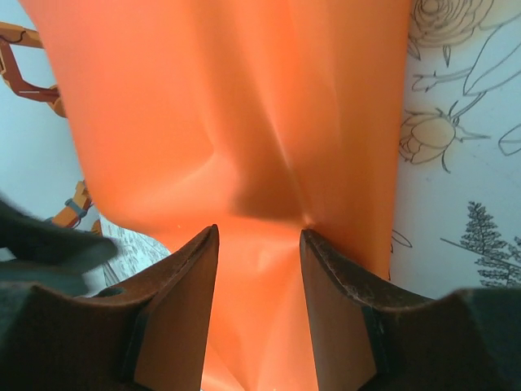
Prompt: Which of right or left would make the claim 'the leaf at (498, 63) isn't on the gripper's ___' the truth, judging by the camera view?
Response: left

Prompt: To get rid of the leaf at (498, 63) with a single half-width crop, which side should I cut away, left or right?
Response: right

